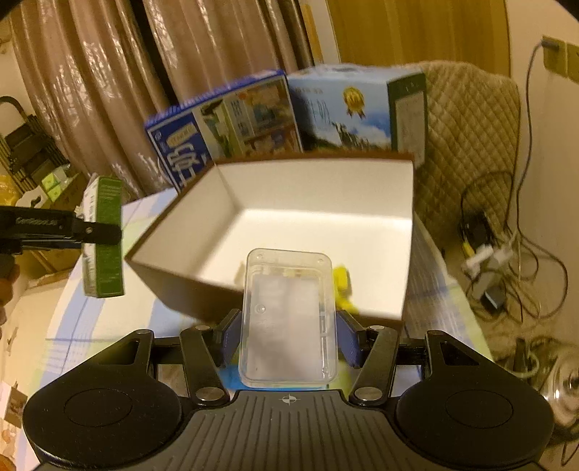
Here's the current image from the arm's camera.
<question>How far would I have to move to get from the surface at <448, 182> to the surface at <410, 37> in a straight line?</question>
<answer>39.1 cm</answer>
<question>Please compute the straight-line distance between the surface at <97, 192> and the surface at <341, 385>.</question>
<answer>30.6 cm</answer>
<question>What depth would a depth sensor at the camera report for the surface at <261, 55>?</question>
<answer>111.5 cm</answer>
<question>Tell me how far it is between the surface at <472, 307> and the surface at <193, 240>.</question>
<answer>66.9 cm</answer>
